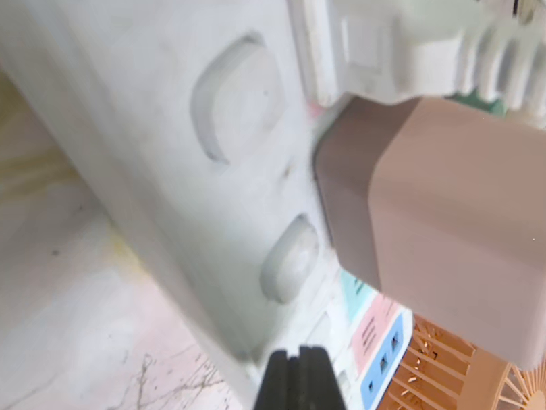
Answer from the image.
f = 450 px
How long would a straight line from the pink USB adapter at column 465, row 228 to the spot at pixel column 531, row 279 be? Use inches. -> 0.5
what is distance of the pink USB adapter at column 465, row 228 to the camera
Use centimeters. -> 7.6
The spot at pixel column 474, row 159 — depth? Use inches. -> 3.1
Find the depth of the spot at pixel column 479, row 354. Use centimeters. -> 27.0
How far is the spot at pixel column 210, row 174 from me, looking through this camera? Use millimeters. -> 68
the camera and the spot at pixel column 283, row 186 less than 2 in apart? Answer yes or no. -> no
